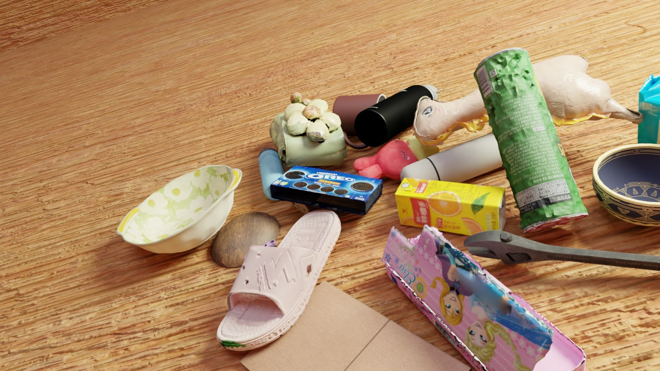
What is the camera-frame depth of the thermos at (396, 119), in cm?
81.3
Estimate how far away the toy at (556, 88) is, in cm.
65.7
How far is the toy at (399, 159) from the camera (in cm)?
74.3
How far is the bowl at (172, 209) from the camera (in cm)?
74.0
